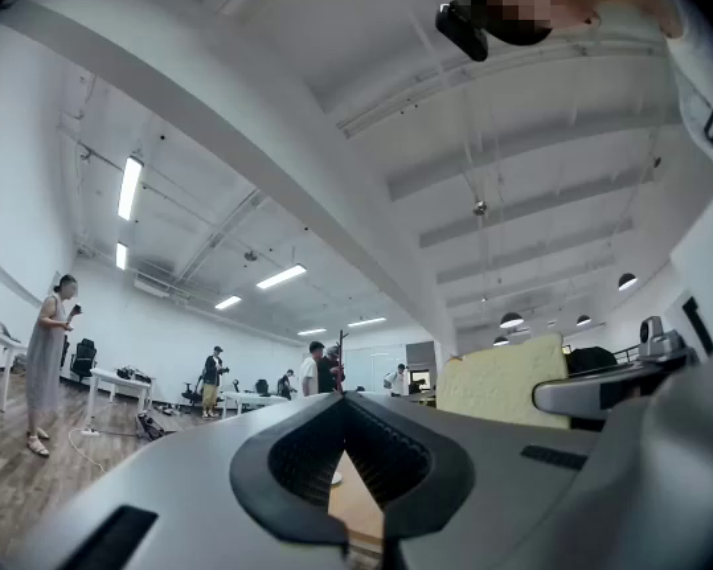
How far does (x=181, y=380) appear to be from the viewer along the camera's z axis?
4.126 m

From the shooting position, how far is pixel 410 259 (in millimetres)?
3180

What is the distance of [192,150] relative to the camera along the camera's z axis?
185.7cm

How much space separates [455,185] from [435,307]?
2.651 metres

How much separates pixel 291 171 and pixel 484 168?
2897mm

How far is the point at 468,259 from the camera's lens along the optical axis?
4632mm

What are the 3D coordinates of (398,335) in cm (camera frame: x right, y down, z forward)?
(142.7, 167.2, 649.5)

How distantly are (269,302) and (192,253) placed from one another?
317.1 centimetres

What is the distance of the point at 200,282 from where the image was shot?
4987 mm

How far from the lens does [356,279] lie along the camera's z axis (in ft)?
17.567

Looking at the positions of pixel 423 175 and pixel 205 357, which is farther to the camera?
pixel 205 357

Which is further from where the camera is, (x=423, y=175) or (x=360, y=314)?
(x=360, y=314)

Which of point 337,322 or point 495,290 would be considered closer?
point 495,290

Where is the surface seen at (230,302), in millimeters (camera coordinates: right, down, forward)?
(-3158, 405, 4471)

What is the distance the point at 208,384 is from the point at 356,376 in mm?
4588

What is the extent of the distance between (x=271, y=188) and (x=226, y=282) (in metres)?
5.195

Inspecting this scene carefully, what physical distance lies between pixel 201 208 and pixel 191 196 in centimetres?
29.9

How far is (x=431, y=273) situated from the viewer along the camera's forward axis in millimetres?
4951

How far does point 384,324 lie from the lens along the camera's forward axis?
685.2 cm

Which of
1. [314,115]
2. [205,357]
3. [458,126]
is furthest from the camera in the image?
[205,357]

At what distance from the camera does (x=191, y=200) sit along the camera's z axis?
8.233ft

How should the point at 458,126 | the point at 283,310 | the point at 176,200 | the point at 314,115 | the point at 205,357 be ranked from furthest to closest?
the point at 283,310
the point at 205,357
the point at 176,200
the point at 458,126
the point at 314,115

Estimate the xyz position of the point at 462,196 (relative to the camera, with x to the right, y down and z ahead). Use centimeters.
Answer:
(179.8, -151.5, 308.2)
